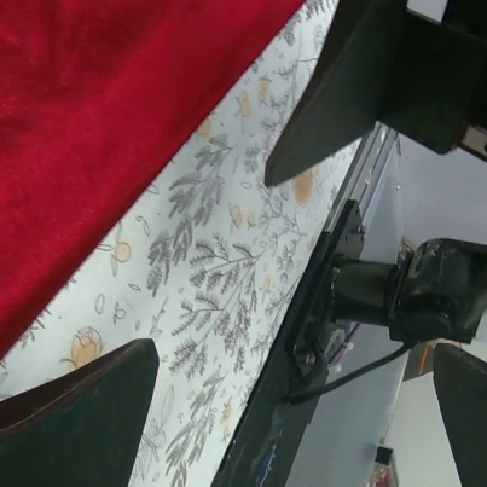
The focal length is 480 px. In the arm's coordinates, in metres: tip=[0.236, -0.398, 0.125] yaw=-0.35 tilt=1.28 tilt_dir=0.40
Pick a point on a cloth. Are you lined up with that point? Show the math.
Cloth: at (58, 103)
Spot straight below the gripper: (60, 322)
Error right in the picture ≈ 0.002 m
Error up in the picture ≈ 0.084 m
Picture right, in the arm's axes = (cos(yaw), sin(yaw)) = (cos(-0.35), sin(-0.35)) = (0.939, -0.343)
Picture up, in the arm's axes = (-sin(yaw), cos(yaw)) = (0.343, 0.939)
Move = error right * picture right + error up * picture up = 0.002 * (0.939, -0.343) + 0.084 * (0.343, 0.939) = (0.031, 0.078) m
New position = tip + move = (0.236, -0.398) + (0.031, 0.078) = (0.267, -0.320) m
Distance to move = sqrt(0.031^2 + 0.078^2) = 0.084 m
Lined up (within 0.02 m)? 0.084 >= 0.02, so no
